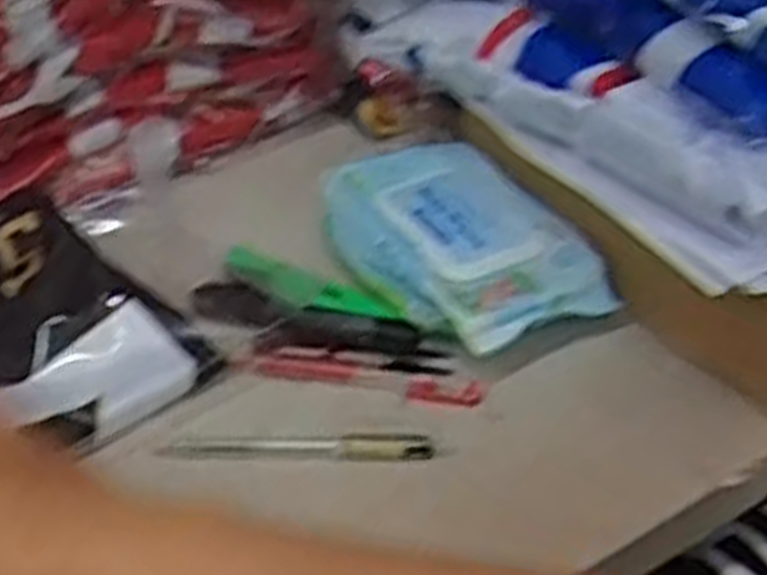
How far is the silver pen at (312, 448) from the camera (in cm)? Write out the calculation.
Opposite edges: (158, 448), (437, 446)
Real size parallel to the image plane: about 12.9 cm
Apparent size = sqrt((437 - 158)^2 + (448 - 446)^2) = 279 px
Focal length: about 1160 px
Depth = focal length * real size / apparent size = 1160 * 12.9 / 279 = 53.6 cm
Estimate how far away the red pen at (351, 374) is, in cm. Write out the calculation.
Opposite edges: (245, 357), (486, 395)
Real size parallel to the image plane: about 12.3 cm
Apparent size = sqrt((486 - 245)^2 + (395 - 357)^2) = 244 px
Depth = focal length * real size / apparent size = 1160 * 12.3 / 244 = 58.5 cm
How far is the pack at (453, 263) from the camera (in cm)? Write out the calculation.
Opposite edges: (324, 183), (620, 305)
Real size parallel to the image plane: about 17.3 cm
Apparent size = sqrt((620 - 324)^2 + (305 - 183)^2) = 320 px
Depth = focal length * real size / apparent size = 1160 * 17.3 / 320 = 62.7 cm
